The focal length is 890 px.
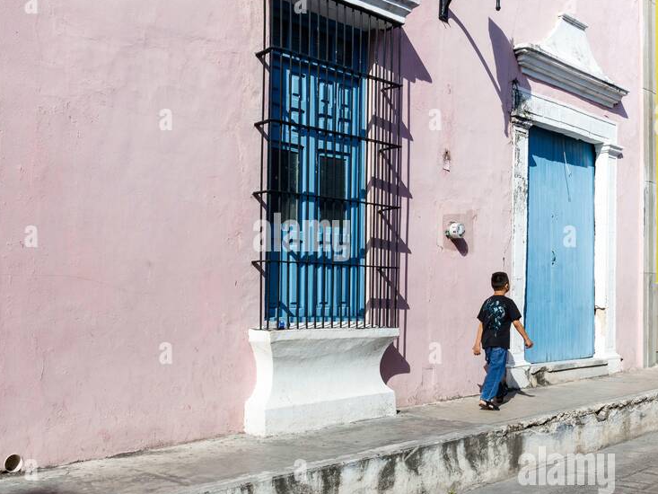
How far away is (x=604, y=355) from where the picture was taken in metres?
10.2

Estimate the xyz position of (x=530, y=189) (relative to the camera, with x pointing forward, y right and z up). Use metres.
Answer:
(9.13, 2.04, 0.58)

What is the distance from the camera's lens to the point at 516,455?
21.6 feet

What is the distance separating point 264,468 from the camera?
491cm

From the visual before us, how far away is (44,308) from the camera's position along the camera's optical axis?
489cm

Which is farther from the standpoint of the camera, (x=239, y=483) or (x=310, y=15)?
(x=310, y=15)

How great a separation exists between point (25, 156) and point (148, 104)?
0.91 m

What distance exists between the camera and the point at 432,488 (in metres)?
5.74

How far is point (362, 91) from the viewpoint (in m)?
7.07

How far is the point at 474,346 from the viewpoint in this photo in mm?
7625

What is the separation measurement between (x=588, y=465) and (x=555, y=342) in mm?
2499

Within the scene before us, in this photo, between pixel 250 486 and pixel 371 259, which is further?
pixel 371 259

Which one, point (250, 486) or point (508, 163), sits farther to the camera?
point (508, 163)

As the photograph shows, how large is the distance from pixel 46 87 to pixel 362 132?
2.80m

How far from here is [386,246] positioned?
7.16m

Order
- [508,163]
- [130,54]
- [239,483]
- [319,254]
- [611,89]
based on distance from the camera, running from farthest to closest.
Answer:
1. [611,89]
2. [508,163]
3. [319,254]
4. [130,54]
5. [239,483]

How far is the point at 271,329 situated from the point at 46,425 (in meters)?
1.78

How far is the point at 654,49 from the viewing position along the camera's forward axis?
37.6 feet

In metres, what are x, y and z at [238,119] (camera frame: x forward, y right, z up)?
(6.02, -0.61, 0.85)

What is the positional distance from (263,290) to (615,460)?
128 inches

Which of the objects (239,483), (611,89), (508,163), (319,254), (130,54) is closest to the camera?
(239,483)

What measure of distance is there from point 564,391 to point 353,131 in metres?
3.47

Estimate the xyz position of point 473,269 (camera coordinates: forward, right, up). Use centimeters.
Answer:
(817, 131, -21)
